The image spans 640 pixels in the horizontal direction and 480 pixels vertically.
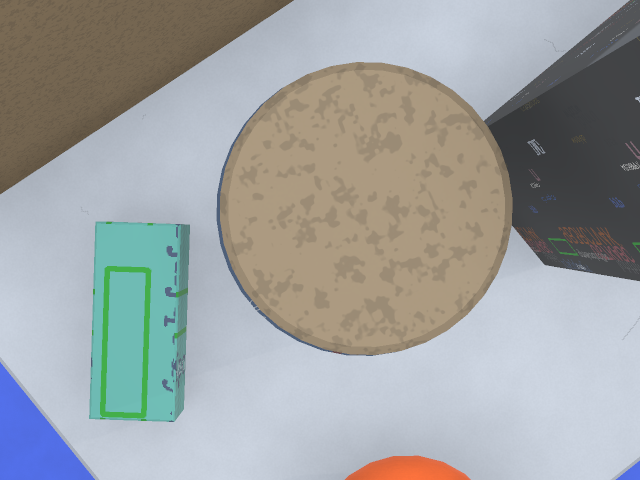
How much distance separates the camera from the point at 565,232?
0.277 meters

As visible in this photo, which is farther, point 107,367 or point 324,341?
point 107,367

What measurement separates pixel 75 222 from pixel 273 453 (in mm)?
114

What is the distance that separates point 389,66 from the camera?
19.6 cm

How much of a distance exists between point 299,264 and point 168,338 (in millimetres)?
139

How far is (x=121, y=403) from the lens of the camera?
32.2cm

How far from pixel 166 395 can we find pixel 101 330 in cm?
3.2

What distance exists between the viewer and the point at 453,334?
347 mm

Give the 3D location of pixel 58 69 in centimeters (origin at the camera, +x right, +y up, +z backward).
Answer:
(-7.2, 4.7, -25.5)

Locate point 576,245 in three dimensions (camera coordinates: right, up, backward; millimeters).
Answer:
(77, -2, -277)

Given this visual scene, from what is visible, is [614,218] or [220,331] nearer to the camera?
[614,218]

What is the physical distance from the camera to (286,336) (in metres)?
0.347

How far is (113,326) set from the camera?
1.057 ft

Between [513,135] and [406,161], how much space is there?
0.064 metres

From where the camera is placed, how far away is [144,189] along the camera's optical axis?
0.346 m

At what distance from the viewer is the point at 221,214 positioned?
197 mm

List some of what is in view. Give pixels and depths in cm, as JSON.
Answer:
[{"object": "box", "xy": [139, 321], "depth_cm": 32.2}]

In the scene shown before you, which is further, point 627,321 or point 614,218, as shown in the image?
point 627,321
